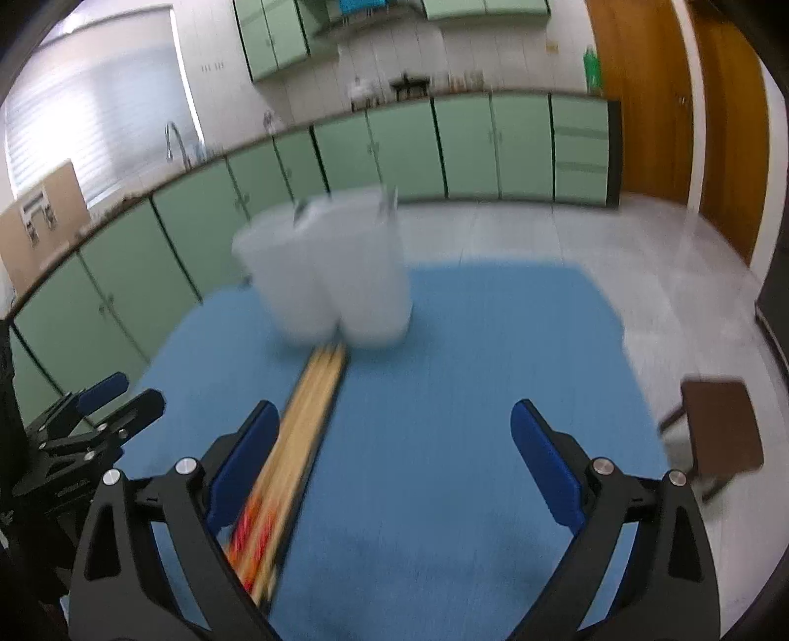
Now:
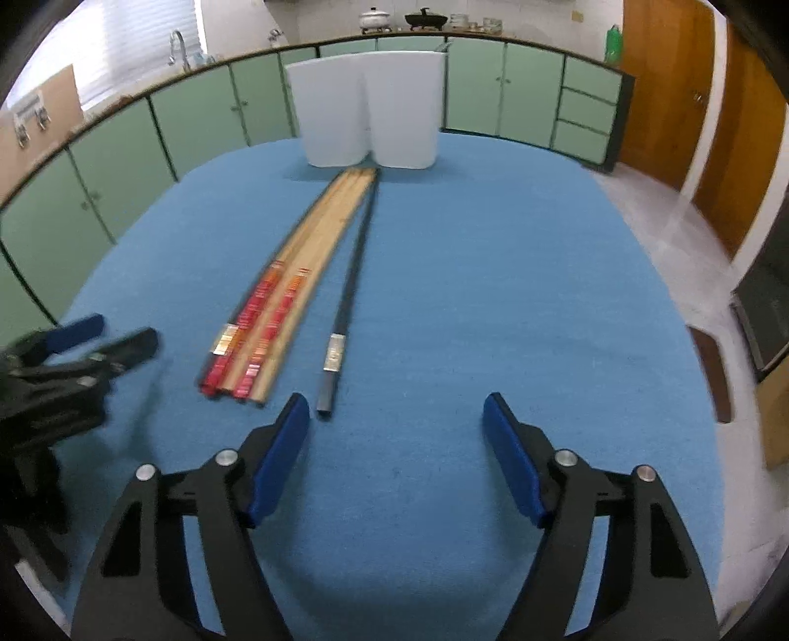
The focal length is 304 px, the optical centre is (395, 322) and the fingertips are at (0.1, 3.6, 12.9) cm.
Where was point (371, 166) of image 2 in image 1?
[340, 348]
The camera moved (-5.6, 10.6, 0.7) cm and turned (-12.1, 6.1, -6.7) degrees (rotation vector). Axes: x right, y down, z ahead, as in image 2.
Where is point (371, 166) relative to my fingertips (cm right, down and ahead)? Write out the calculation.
In image 1: (340, 348)
Lens distortion: too large to triangulate
Estimated depth ~ 27.8 cm
Right of the camera ~ -2.4 cm
Down from the camera ~ -15.8 cm
Offset = (right, down, depth) - fingertips = (-2.4, -15.8, 27.8) - (0.1, 3.6, 12.9) = (-2.5, -19.4, 14.9) cm
Between the fingers? no
